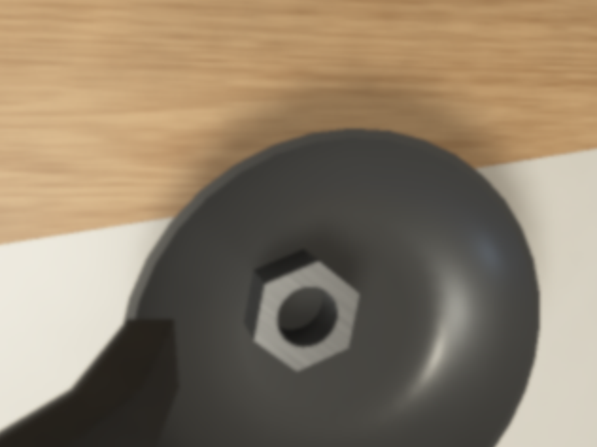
Estimate how far from the lens the nut located at <320, 329> is. Give it in cm. No need to be exact. Leave out the unit.
25
Is the separation between the bowl located at <399, 366> and the camera under 40 cm? (yes/no)
Yes
What's the distance from my viewpoint to pixel <131, 136> (cm)? No need to be exact. Leave out the unit.
24
Distance from the nut located at <320, 329> to pixel <505, 91> (cm)? No need to be exact. Leave out the unit.
11
